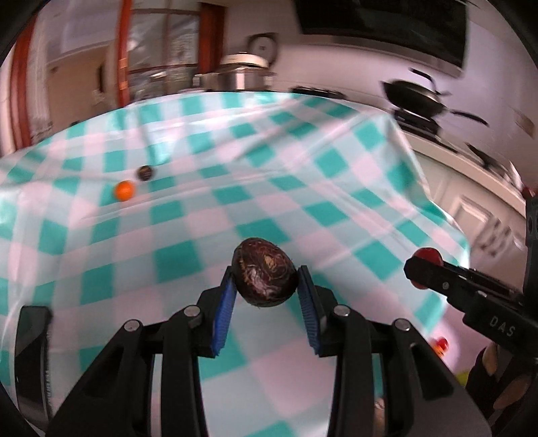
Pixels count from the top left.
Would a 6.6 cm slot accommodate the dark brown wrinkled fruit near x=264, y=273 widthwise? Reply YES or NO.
YES.
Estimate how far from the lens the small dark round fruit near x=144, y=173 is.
Depth: 38.5 cm.
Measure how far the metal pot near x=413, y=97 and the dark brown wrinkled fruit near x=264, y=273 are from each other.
They're about 84.7 cm apart.
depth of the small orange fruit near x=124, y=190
It's roughly 31.5 cm from the lens.
